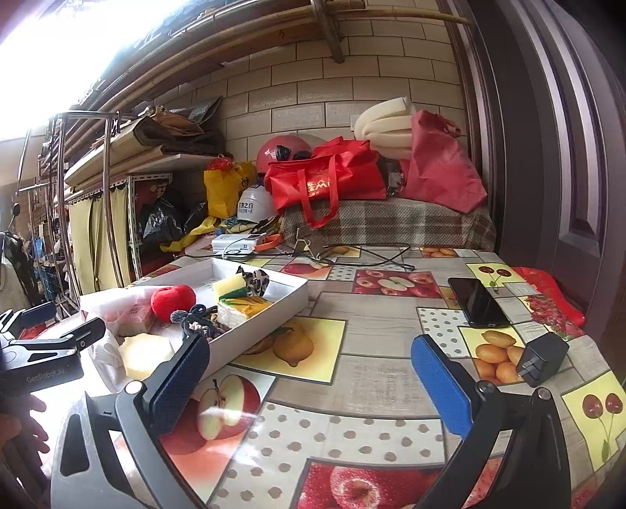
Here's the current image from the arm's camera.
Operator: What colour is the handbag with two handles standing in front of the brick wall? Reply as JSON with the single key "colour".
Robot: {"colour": "red"}
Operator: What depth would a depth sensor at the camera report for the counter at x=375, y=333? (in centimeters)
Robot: Roughly 29.0 centimeters
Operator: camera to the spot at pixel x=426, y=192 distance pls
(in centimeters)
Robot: Roughly 66.5 centimeters
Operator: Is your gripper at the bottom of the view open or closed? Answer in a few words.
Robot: It is open.
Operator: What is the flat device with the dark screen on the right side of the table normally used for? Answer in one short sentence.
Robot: It looks like a smartphone, which is used for making calls, messaging and running apps.
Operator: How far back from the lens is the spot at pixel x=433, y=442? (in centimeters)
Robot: Roughly 13.4 centimeters
